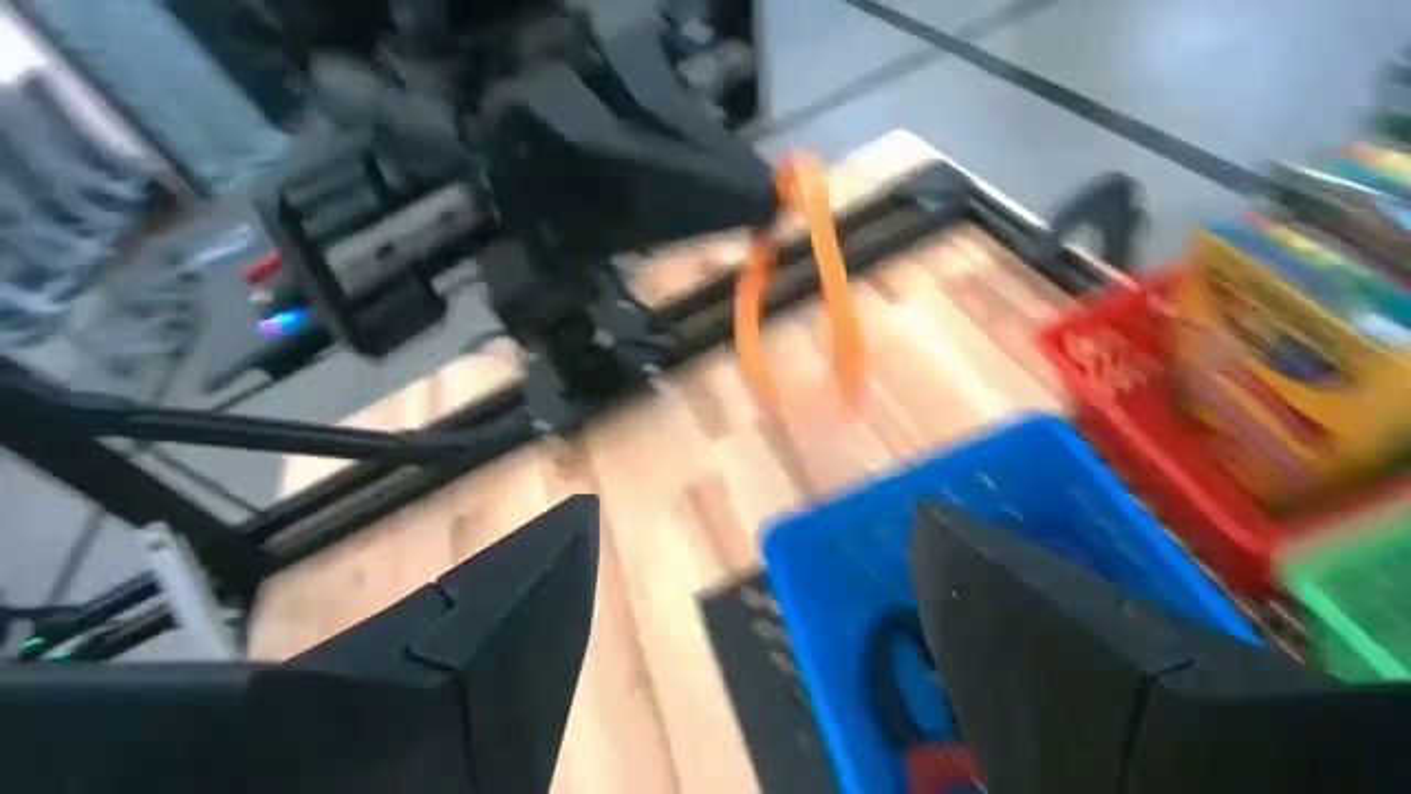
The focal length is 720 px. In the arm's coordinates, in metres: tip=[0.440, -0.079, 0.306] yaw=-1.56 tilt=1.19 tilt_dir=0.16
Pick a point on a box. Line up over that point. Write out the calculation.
Box: at (1290, 331)
Going straight down, the gripper lands: below the picture
Offset right in the picture ~ 0.135 m
Offset up in the picture ~ 0.095 m
Picture right, in the arm's axes = (cos(yaw), sin(yaw)) = (cos(-1.56), sin(-1.56)) = (0.011, -1.000)
Picture up, in the arm's axes = (-sin(yaw), cos(yaw)) = (1.000, 0.011)
Move = offset right * picture right + offset up * picture up = 0.135 * (0.011, -1.000) + 0.095 * (1.000, 0.011) = (0.096, -0.134) m
Goal = tip + move = (0.440, -0.079) + (0.096, -0.134) = (0.536, -0.213) m
Distance to move = sqrt(0.096**2 + (-0.134)**2) = 0.165 m
Lined up before the move (within 0.02 m)? 0.165 >= 0.02, so no
